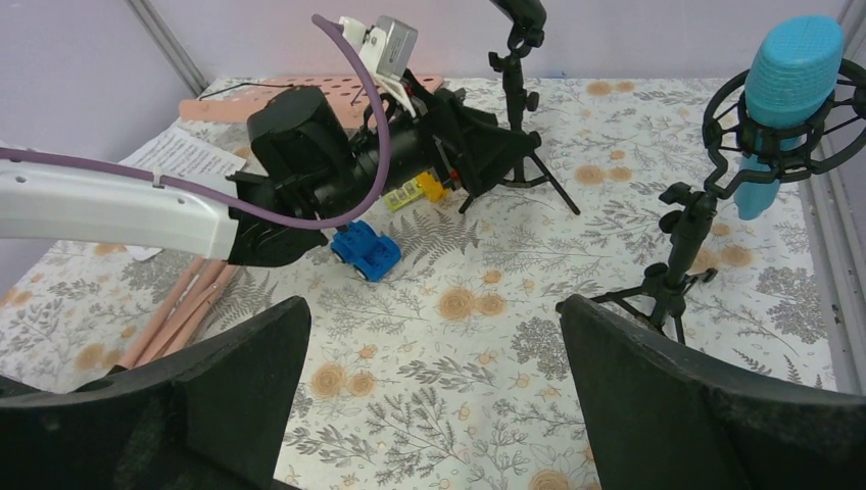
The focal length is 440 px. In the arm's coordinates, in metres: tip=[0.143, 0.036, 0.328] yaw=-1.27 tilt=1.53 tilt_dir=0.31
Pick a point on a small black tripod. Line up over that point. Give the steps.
Small black tripod: at (686, 224)
Going straight down, the gripper lands at: (510, 481)
Gap right in the image ≈ 0.156 m
Gap up in the image ≈ 0.135 m
Image right, in the arm's axes = (cos(yaw), sin(yaw)) = (cos(-1.27), sin(-1.27)) = (0.296, -0.955)
Image up, in the arm's axes = (-sin(yaw), cos(yaw)) = (0.955, 0.296)
Move = gap right × image right + gap up × image up = 0.156 × (0.296, -0.955) + 0.135 × (0.955, 0.296) = (0.175, -0.109) m
Target = tip + move = (0.143, 0.036) + (0.175, -0.109) = (0.318, -0.073) m
Length of the move = √(0.175² + (-0.109)²) = 0.206 m
Lined up to begin with (within 0.02 m)? 0.206 ≥ 0.02, so no
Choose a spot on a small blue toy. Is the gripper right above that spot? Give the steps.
Small blue toy: at (368, 250)
Going straight down, the gripper lands at: (510, 481)
Gap right in the image ≈ -0.154 m
Gap up in the image ≈ 0.271 m
Image right, in the arm's axes = (cos(yaw), sin(yaw)) = (cos(-1.27), sin(-1.27)) = (0.296, -0.955)
Image up, in the arm's axes = (-sin(yaw), cos(yaw)) = (0.955, 0.296)
Move = gap right × image right + gap up × image up = -0.154 × (0.296, -0.955) + 0.271 × (0.955, 0.296) = (0.213, 0.227) m
Target = tip + move = (0.143, 0.036) + (0.213, 0.227) = (0.356, 0.263) m
Length of the move = √(0.213² + 0.227²) = 0.311 m
Lined up (within 0.02 m)? 0.311 ≥ 0.02, so no
